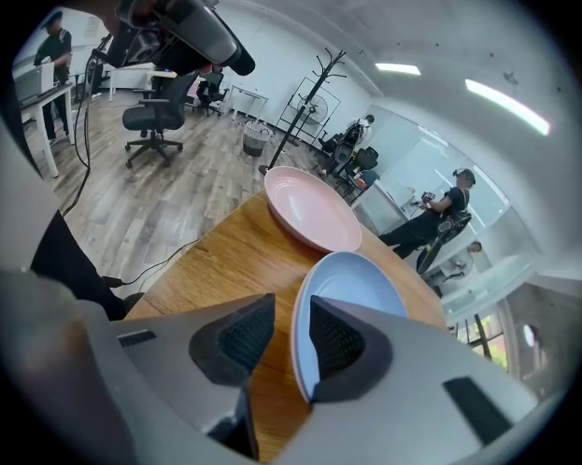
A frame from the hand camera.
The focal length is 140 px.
Calculate the distance from the spot at pixel (400, 288) to the spot at pixel (221, 197). [m] -> 1.36 m.
distance the spot at pixel (326, 176) and the spot at pixel (394, 129)
[m] -> 2.11 m.
Check the photo: how much farther is the spot at pixel (326, 176) than the spot at pixel (200, 176), in m? -> 1.82 m.
Guess how far the spot at pixel (302, 138) is from the lens. [m] -> 3.82 m.
